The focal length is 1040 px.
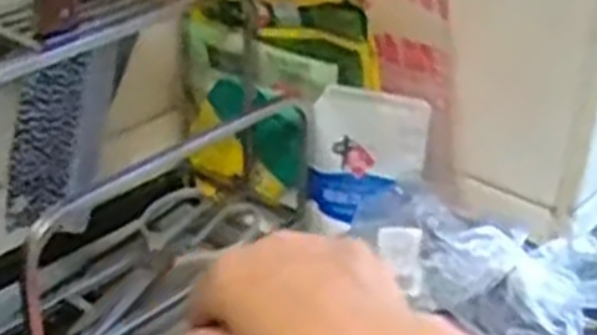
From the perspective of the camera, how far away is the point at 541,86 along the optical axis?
1.007 m

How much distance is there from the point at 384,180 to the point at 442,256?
0.118 m

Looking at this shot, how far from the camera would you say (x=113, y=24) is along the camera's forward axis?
85.0 centimetres

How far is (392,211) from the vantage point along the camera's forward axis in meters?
0.893

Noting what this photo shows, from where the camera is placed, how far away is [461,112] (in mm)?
1087

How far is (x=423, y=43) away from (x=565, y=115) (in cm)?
20.0

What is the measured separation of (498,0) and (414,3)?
146 mm

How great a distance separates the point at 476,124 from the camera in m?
1.087

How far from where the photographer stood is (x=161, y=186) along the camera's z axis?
3.521ft

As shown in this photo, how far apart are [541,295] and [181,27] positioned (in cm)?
42.0

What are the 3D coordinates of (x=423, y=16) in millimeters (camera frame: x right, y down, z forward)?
(102, -123, 865)

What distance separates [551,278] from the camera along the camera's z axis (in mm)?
883

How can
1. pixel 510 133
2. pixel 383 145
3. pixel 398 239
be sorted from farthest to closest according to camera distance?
pixel 510 133
pixel 383 145
pixel 398 239

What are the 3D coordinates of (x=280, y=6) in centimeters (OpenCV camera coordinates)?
(-1.7, -14.5, 94.4)

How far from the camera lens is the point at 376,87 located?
932mm

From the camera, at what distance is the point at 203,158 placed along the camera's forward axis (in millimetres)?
1055

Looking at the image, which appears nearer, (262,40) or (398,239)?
(398,239)

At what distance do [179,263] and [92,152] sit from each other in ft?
0.395

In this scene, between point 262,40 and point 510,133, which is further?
point 510,133

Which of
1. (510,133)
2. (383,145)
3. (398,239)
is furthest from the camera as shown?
(510,133)

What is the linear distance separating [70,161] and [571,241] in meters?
0.435

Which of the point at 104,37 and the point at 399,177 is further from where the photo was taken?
the point at 399,177

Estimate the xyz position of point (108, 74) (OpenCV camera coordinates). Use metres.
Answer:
(-0.162, -0.079, 0.885)
